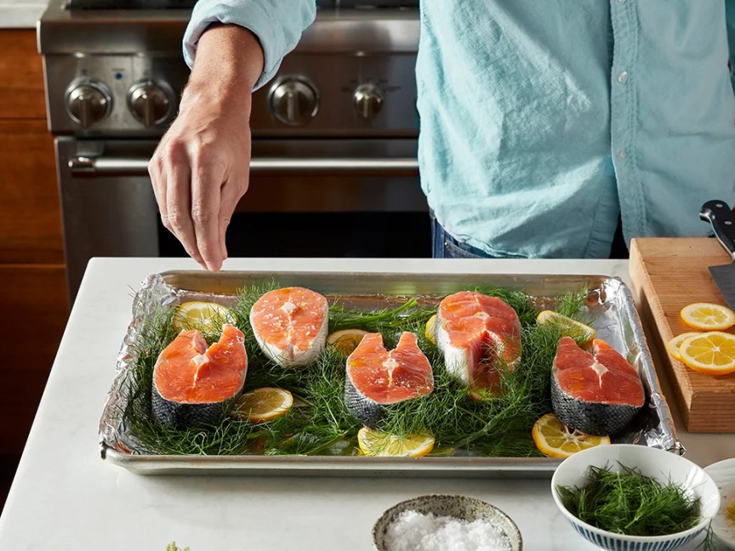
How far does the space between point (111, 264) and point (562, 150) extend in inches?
25.1

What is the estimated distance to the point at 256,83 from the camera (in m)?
1.17

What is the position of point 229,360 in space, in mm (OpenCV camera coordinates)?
(-145, 89, 1084)

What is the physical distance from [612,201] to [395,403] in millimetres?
582

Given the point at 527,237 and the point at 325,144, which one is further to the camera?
the point at 325,144

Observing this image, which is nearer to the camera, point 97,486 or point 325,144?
point 97,486

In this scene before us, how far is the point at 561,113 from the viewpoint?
139 cm

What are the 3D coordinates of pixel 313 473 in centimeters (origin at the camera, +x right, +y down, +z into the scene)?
(-5, 19, 97)

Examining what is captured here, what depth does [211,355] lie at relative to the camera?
1.08 metres

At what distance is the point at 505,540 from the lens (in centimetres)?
84

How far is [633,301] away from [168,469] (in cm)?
59

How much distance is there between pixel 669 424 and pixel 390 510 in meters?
0.31

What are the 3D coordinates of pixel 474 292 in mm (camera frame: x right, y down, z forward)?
(126, 21, 1214)

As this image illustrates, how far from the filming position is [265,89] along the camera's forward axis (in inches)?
80.6

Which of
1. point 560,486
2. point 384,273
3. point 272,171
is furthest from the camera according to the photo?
point 272,171

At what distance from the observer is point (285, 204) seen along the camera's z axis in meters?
2.16

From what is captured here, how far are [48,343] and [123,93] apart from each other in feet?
2.11

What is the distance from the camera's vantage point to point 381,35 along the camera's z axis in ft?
6.57

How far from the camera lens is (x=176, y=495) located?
96 centimetres

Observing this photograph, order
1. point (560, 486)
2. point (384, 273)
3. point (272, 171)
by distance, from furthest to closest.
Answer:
point (272, 171)
point (384, 273)
point (560, 486)

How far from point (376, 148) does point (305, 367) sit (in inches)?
41.6

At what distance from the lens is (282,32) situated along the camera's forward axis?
1205 mm

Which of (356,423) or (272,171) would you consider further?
(272,171)
